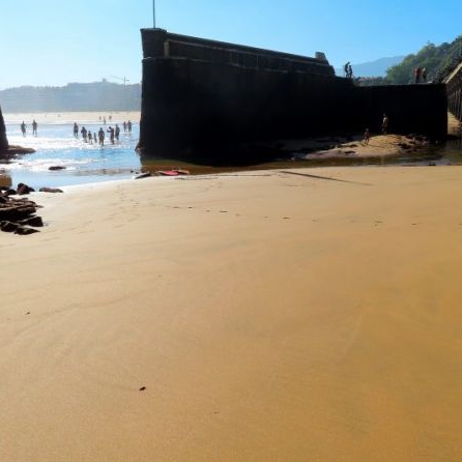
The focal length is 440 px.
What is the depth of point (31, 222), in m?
5.193
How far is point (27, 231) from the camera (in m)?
4.738
